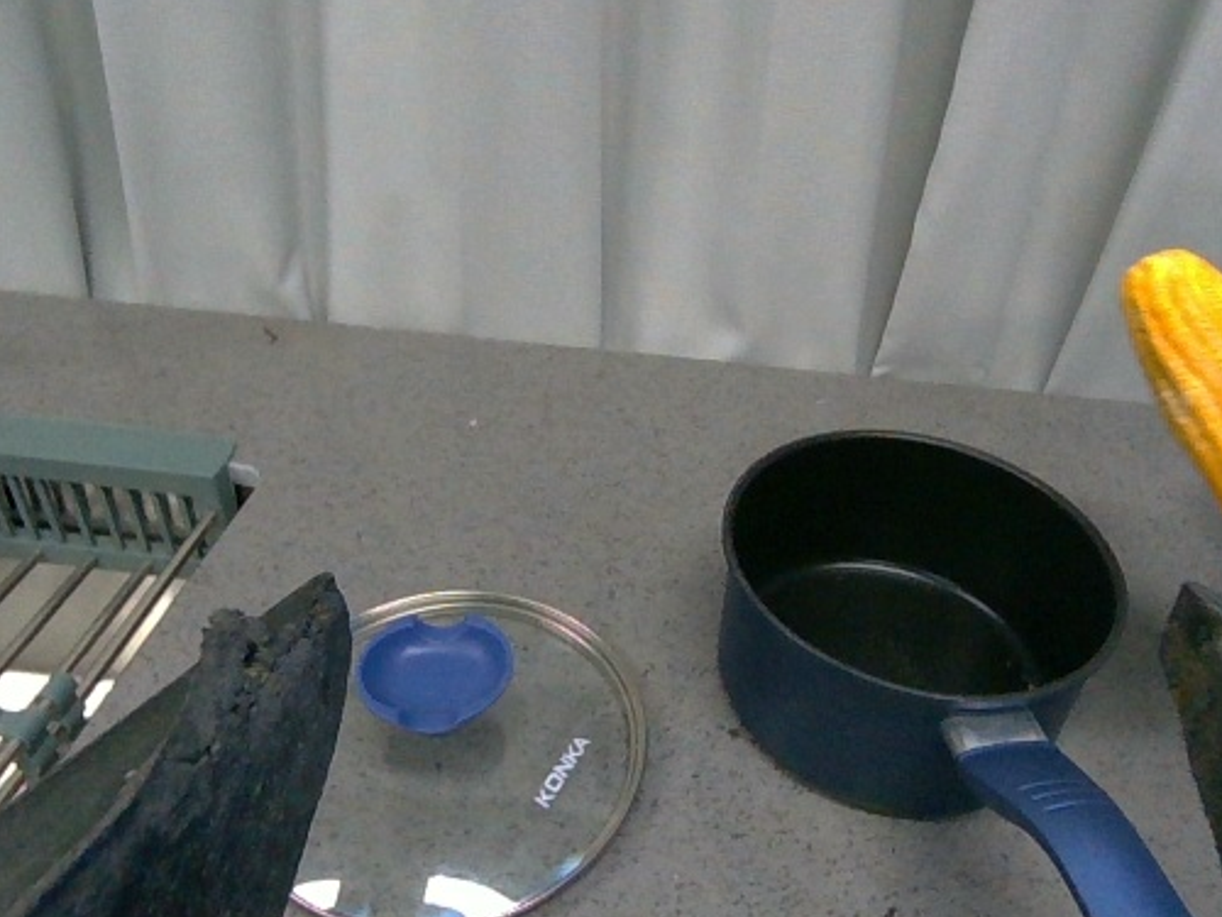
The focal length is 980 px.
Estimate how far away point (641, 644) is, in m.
0.477
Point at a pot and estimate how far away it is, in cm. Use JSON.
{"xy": [922, 602], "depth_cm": 50.5}
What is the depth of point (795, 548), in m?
0.503
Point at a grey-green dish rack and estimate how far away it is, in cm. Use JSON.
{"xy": [37, 539], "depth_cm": 61.7}
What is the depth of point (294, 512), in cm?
55.0
